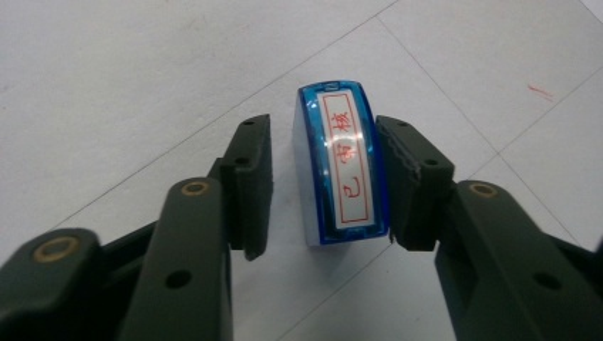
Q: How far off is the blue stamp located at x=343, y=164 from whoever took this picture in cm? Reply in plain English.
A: The blue stamp located at x=343, y=164 has a depth from the camera of 8.2 cm.
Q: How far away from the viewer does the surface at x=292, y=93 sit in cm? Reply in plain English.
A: The camera is separated from the surface at x=292, y=93 by 14.6 cm.
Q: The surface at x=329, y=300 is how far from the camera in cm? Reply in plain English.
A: The estimated depth of the surface at x=329, y=300 from the camera is 12.7 cm.
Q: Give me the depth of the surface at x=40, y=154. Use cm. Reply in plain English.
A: The scene depth at the surface at x=40, y=154 is 13.4 cm.
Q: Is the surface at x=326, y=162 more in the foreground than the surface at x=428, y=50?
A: yes
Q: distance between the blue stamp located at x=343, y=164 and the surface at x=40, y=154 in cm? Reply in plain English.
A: The direct distance between the blue stamp located at x=343, y=164 and the surface at x=40, y=154 works out to 13.5 cm.
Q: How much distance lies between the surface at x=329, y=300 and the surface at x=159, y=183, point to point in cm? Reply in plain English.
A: The surface at x=159, y=183 lies at a distance from the surface at x=329, y=300 of about 8.7 cm.
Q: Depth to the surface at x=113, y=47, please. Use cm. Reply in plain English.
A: The surface at x=113, y=47 sits 14.6 cm from the camera.
